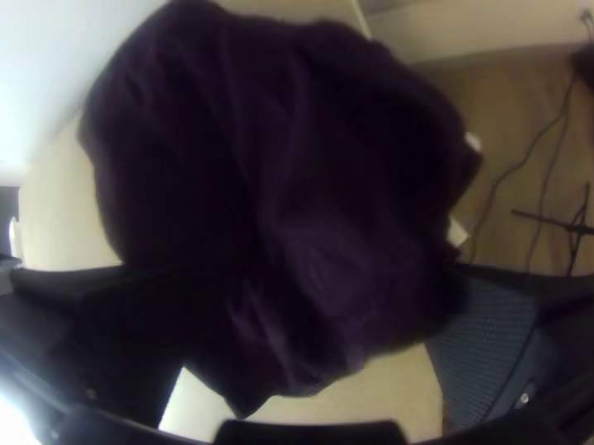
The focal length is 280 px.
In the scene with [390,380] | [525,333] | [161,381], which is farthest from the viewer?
[390,380]

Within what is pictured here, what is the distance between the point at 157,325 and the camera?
0.225 ft

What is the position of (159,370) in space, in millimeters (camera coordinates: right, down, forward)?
(-41, 45, 69)

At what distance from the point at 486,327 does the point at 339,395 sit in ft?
0.670

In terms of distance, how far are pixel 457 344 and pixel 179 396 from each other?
369 mm

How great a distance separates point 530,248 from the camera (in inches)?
6.06

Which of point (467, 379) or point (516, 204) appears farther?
point (516, 204)

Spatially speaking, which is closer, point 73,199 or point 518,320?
point 518,320

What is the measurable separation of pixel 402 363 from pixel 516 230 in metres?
0.132

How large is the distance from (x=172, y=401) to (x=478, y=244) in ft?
1.334

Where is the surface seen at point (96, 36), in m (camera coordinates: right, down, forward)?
(-0.448, -0.379, 0.395)

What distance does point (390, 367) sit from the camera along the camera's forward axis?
0.641ft

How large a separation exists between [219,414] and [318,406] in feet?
0.449

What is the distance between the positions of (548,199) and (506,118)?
6.9cm

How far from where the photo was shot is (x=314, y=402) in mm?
223

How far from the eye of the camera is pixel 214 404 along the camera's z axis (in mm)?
275

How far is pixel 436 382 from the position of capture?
7.18 inches

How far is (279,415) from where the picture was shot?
9.46 inches

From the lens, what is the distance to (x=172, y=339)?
75 mm

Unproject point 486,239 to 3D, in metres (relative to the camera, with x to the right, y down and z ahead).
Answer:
(0.133, 0.016, 0.168)

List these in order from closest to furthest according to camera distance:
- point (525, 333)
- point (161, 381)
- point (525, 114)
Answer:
point (525, 333) → point (161, 381) → point (525, 114)

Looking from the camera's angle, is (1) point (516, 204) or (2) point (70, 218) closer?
(1) point (516, 204)

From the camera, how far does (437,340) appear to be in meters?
0.077
